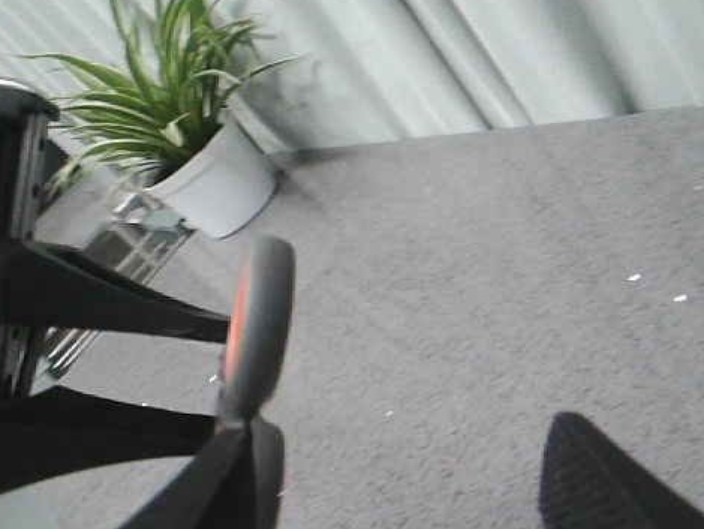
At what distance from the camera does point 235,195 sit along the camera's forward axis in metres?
1.130

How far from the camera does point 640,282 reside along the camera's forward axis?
525mm

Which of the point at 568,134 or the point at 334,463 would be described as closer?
the point at 334,463

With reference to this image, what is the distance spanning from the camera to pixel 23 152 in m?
0.230

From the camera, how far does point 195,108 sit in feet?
3.581

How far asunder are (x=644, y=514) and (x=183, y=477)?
0.057 metres

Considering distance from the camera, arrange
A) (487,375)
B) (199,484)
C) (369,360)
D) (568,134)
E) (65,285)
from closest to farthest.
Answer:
1. (199,484)
2. (65,285)
3. (487,375)
4. (369,360)
5. (568,134)

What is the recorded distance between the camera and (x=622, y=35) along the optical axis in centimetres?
67.6

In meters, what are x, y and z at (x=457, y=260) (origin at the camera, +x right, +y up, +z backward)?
(0.102, 0.004, -0.703)

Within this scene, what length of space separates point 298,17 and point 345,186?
22.5cm

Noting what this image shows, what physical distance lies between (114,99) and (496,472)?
808mm

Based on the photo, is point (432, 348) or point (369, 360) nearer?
point (432, 348)

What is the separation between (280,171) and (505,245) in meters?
0.648

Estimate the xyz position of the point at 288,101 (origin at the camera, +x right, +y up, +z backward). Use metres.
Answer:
(-0.096, 0.249, -1.133)

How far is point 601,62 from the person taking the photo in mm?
704

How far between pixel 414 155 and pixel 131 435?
75.4 centimetres

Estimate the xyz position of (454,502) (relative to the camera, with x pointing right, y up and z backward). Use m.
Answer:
(0.069, -0.160, -0.489)

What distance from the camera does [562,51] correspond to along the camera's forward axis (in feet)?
2.312

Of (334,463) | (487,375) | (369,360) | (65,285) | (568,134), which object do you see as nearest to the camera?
(65,285)

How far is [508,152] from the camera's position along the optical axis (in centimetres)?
79.1

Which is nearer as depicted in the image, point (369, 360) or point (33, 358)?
point (33, 358)

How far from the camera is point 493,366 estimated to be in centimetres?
56.1

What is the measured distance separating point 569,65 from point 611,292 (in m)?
0.280
